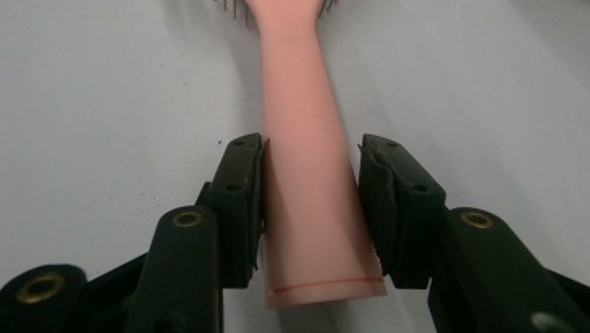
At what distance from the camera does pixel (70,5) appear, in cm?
15
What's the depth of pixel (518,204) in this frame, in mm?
121
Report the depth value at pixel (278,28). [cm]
11
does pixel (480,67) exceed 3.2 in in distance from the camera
yes
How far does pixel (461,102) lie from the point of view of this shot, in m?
0.14
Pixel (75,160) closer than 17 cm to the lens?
yes
